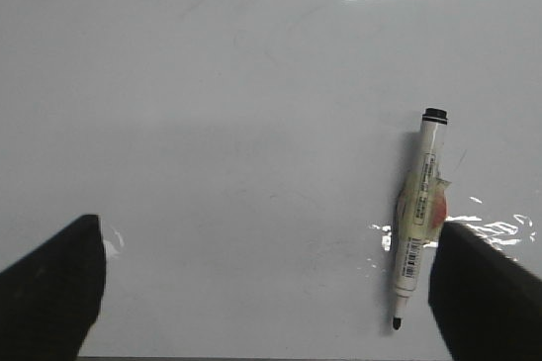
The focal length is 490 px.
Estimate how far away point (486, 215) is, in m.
0.321
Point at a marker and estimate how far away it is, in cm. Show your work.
Pixel: (420, 213)
Endpoints: (416, 284), (427, 107)
Size in pixels = √((427 − 416)² + (284 − 107)²) = 177 px
Real size ≈ 10.9 cm
Distance = focal length × real size / size in pixels = 490 × 10.9 / 177 = 30.2 cm
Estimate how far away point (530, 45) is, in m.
0.331
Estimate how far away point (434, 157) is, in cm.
30.0
